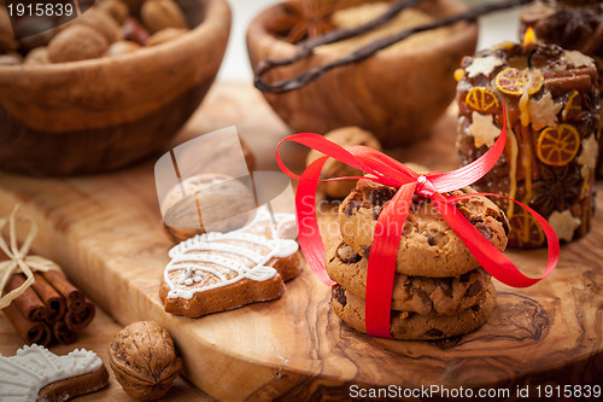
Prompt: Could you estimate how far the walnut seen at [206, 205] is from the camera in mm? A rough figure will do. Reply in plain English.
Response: Around 484 millimeters.

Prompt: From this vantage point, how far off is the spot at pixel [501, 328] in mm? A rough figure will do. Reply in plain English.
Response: Close to 424 millimeters.

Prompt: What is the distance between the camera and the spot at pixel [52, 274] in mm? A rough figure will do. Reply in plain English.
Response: I'd estimate 484 millimeters.

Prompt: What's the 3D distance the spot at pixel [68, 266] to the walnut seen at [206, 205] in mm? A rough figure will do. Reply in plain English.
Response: Close to 85 millimeters.

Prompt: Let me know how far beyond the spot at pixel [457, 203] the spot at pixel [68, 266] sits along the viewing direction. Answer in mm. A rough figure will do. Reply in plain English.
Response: Approximately 99 millimeters.

